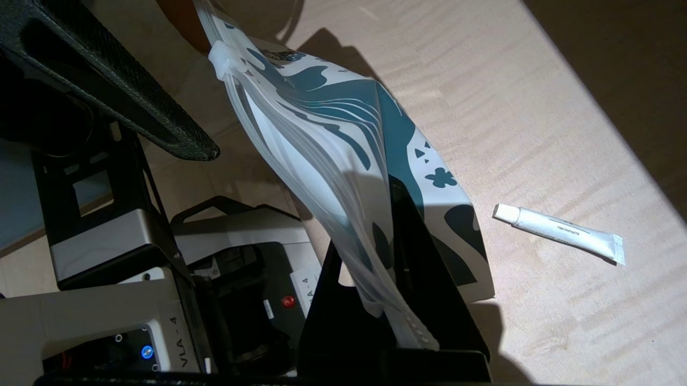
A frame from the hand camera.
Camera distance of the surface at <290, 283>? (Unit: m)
Depth: 0.761 m.
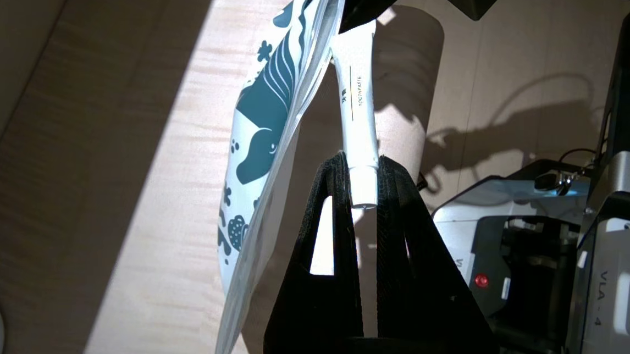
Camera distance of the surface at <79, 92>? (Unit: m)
Depth: 0.333 m.
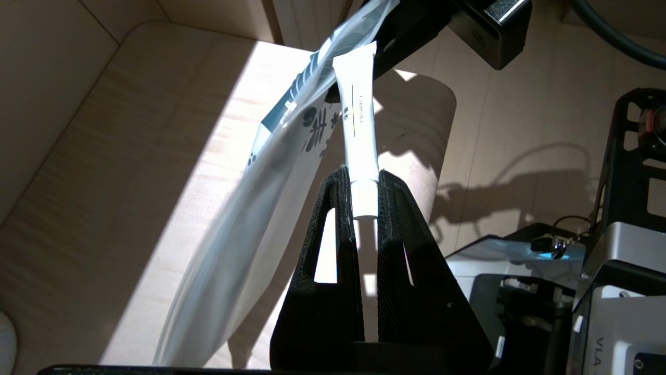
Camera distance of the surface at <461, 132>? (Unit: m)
Depth: 1.129 m.
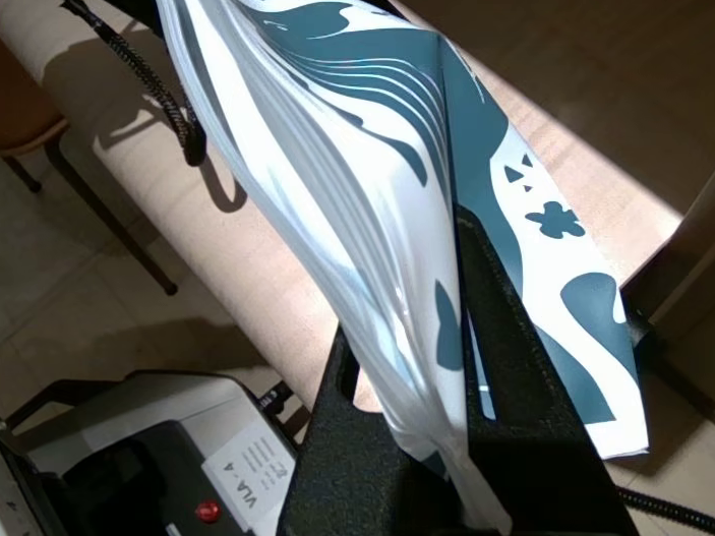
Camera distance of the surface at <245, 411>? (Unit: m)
Depth: 0.884 m.
